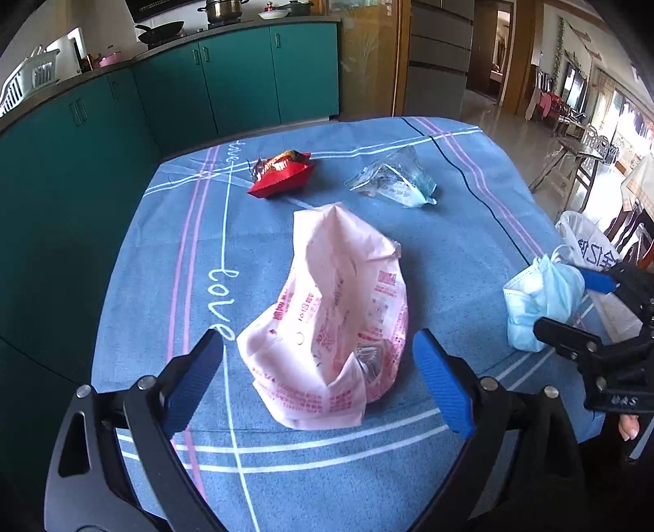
Please compute the straight-line distance between the surface at <342, 417> and the surface at <283, 264>.
0.127 metres.
Give me the direct distance from the surface at <446, 189> to the surface at <208, 171>.
0.304 metres.
closer to camera: the surface at <255, 364> or the surface at <242, 100>?
The surface at <255, 364>.
Any idea how far the surface at <242, 100> is from the surface at <330, 337>?
1.643 metres.
From the camera, how far is the surface at <283, 264>?
0.202 metres.
How far from the camera would you say the surface at <330, 337> is?
0.118 metres.
Need depth of the surface at <208, 171> from the camera.
0.304 metres.
Could you estimate how far the surface at <446, 189> is from the camera?
0.256 metres.
